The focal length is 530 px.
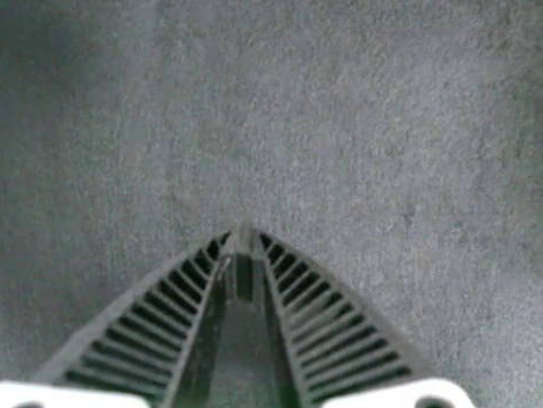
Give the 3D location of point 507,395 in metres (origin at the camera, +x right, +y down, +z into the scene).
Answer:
(0.112, 0.091, 0.255)

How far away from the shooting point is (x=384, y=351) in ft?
0.294

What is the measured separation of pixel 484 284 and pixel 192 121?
155mm

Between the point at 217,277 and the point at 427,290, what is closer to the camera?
the point at 217,277

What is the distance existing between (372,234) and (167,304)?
0.159 meters

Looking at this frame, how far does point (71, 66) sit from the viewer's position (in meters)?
0.243

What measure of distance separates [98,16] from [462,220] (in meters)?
0.190

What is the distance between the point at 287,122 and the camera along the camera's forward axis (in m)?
0.238

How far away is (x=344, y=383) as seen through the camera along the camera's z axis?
0.086 meters

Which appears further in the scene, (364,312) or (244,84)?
(244,84)

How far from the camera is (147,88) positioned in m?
0.242

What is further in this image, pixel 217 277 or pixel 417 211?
pixel 417 211

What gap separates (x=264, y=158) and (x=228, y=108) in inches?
1.11

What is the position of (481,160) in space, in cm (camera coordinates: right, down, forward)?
(9.4, -1.9, 23.3)

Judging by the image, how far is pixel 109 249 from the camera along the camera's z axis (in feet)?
0.858

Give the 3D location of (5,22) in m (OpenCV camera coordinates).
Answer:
(-0.123, -0.084, 0.242)

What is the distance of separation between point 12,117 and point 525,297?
0.254 meters

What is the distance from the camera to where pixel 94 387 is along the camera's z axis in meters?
0.085

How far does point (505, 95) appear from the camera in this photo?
0.226 meters

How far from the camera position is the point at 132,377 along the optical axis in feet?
0.284

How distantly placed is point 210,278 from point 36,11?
0.190 m
